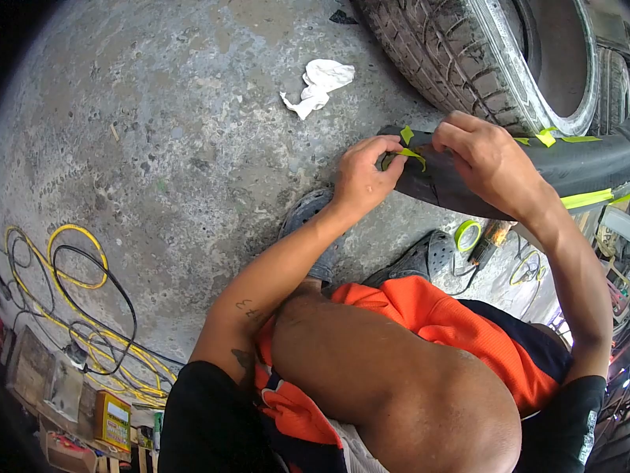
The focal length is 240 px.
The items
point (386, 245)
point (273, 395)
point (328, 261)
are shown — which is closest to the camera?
point (273, 395)

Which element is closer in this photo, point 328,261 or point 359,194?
point 359,194

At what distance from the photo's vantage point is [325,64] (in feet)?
0.98

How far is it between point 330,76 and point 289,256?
277mm

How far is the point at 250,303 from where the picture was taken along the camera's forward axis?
0.29 metres

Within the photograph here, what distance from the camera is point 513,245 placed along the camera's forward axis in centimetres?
67.6

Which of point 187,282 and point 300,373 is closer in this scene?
point 300,373

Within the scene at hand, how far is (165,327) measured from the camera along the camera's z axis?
47.4 centimetres

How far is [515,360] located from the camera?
0.18 meters

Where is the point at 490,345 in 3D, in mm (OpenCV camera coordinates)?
(200, 125, 203)

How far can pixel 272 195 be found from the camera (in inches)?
15.83

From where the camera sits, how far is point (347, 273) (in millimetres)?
535

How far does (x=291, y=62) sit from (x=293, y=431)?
426 mm

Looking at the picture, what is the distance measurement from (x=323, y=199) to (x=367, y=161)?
10.6cm

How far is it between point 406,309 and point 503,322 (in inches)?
5.90

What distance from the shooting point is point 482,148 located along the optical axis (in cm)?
16.9

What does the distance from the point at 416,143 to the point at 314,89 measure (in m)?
0.17

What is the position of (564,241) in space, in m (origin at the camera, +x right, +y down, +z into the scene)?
(0.245, 0.001, 0.143)

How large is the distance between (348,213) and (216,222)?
0.752ft

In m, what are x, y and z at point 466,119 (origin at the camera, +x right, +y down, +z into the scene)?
(0.142, -0.117, 0.181)

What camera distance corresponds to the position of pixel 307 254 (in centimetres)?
32.1

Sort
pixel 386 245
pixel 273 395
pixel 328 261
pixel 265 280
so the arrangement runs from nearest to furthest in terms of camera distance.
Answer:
pixel 273 395 < pixel 265 280 < pixel 328 261 < pixel 386 245
